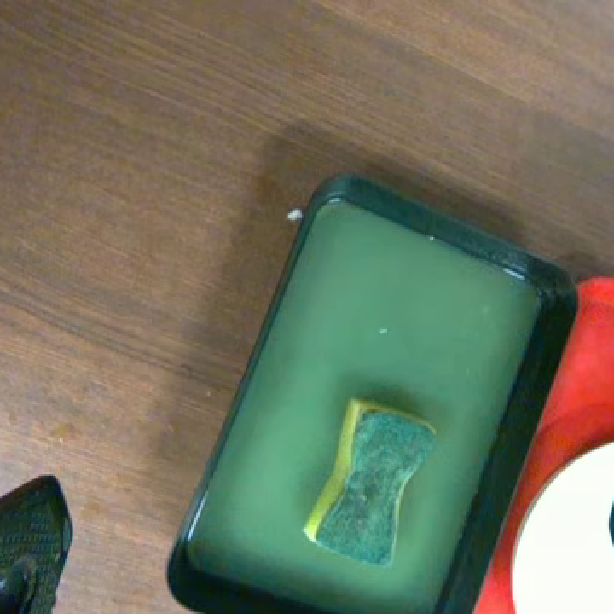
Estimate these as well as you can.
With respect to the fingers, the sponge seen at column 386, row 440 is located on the right.
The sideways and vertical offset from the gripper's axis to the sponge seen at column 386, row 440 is 1 inch right and 6 inches down.
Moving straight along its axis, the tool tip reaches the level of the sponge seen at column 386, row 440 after 8 inches.
